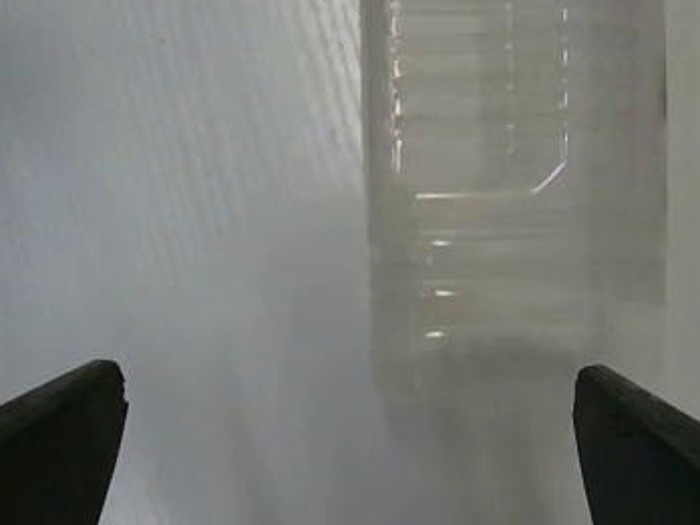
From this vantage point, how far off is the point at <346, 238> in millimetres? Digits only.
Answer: 278
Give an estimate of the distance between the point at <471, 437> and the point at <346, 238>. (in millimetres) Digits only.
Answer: 84
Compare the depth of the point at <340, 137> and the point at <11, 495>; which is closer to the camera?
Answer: point at <11, 495>
